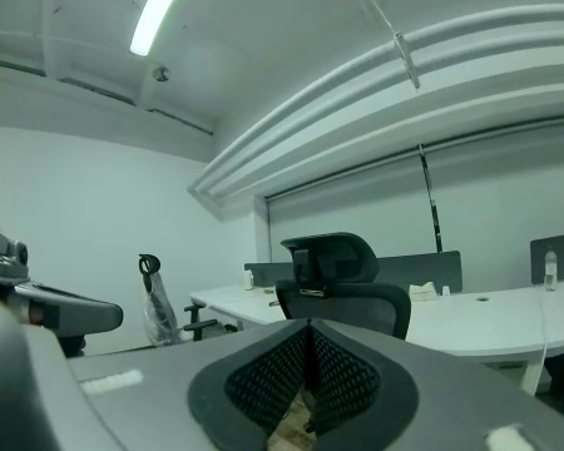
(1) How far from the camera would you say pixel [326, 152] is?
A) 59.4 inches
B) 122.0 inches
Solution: A)
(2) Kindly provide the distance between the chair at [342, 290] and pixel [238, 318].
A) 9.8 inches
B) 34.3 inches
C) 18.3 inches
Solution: B)
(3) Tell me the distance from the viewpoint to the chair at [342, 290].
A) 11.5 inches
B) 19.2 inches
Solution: B)
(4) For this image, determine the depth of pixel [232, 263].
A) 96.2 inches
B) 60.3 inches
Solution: A)
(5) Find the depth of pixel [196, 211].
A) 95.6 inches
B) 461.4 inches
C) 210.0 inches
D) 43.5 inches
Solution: A)
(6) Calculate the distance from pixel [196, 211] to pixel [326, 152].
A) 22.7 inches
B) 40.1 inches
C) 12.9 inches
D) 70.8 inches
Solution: D)
